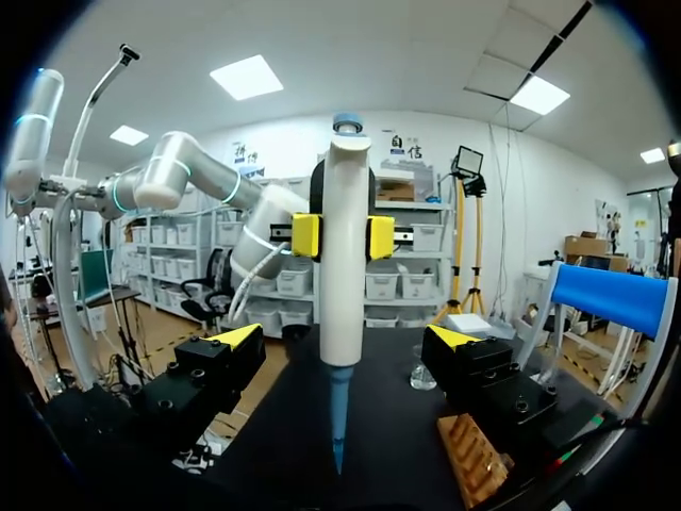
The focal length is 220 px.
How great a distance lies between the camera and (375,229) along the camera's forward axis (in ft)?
0.393

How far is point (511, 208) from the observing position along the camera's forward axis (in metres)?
2.164

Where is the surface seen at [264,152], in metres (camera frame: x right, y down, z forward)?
(-1.010, -1.201, 2.510)

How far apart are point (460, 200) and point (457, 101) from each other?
1.324 meters

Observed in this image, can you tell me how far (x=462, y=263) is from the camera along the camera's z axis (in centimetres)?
220.5

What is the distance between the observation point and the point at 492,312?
218.3cm

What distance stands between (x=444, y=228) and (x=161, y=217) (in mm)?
3766

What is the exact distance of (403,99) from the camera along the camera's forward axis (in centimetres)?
206.5

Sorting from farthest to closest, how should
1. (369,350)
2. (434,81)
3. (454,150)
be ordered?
(454,150) > (434,81) > (369,350)

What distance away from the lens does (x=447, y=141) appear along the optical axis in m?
2.237

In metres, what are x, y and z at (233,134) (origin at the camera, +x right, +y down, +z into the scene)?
(-1.561, -1.596, 2.577)

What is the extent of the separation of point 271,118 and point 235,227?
159.9 cm

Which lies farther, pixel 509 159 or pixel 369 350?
pixel 509 159

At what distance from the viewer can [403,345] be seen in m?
0.587

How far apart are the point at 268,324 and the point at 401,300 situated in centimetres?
124.4

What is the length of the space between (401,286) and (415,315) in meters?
0.437

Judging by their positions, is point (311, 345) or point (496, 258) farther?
point (496, 258)

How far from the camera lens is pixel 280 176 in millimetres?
2481

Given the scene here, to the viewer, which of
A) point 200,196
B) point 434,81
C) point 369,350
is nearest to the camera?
point 369,350

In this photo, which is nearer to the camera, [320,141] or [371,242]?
[371,242]

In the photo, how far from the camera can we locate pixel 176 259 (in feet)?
7.255

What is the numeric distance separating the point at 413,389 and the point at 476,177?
1959 millimetres

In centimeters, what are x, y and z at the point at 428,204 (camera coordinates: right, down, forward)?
(70.4, -37.0, 178.7)
